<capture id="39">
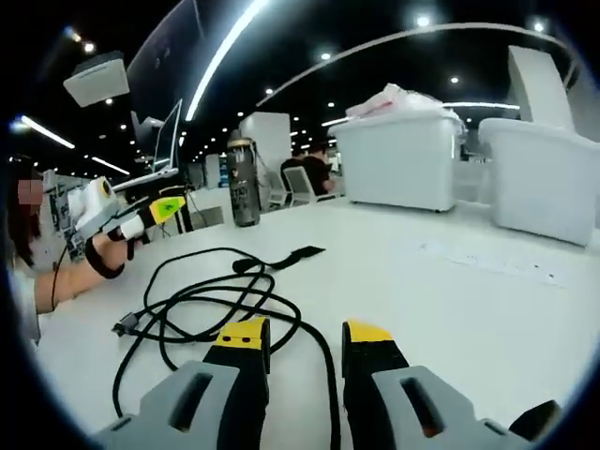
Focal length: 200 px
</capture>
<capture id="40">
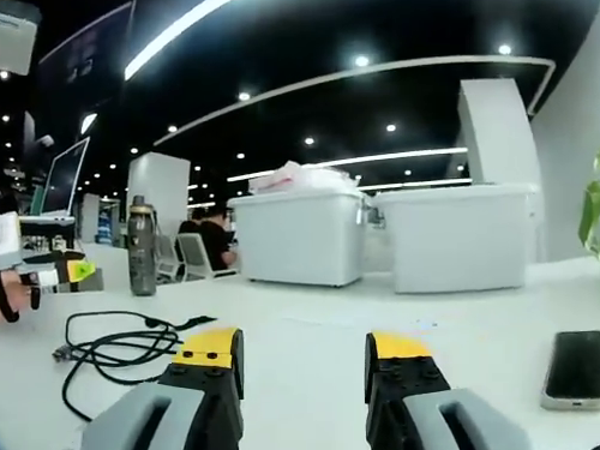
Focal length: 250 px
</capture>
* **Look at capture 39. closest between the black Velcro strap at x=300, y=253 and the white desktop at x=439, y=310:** the white desktop
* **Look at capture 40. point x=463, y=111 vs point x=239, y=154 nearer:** point x=463, y=111
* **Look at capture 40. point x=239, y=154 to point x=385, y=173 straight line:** 120 inches
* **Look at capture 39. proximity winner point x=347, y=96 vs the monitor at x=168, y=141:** the monitor at x=168, y=141
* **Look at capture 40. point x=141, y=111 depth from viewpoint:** 129 inches
